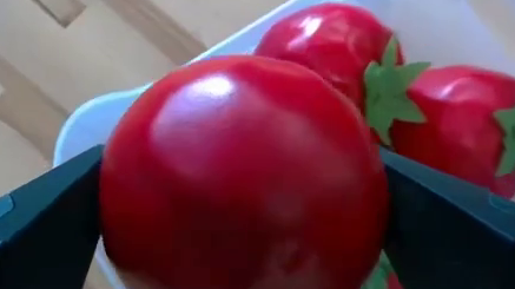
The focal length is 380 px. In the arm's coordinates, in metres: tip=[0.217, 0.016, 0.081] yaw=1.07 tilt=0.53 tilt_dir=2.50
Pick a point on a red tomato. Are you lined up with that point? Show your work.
Red tomato: at (243, 184)
Where the gripper would land: (243, 168)
Error right in the picture: about -0.007 m
Error up in the picture: about -0.002 m
Picture right, in the arm's axes = (cos(yaw), sin(yaw)) = (cos(1.07), sin(1.07)) = (0.480, 0.877)
Picture up, in the arm's axes = (-sin(yaw), cos(yaw)) = (-0.877, 0.480)
Move = error right * picture right + error up * picture up = -0.007 * (0.480, 0.877) + (-0.002) * (-0.877, 0.480) = (-0.002, -0.007) m
Goal = tip + move = (0.217, 0.016) + (-0.002, -0.007) = (0.215, 0.009) m
Length of the move = sqrt((-0.002)^2 + (-0.007)^2) = 0.007 m
Lined up (within 0.02 m)? 0.007 < 0.02, so yes
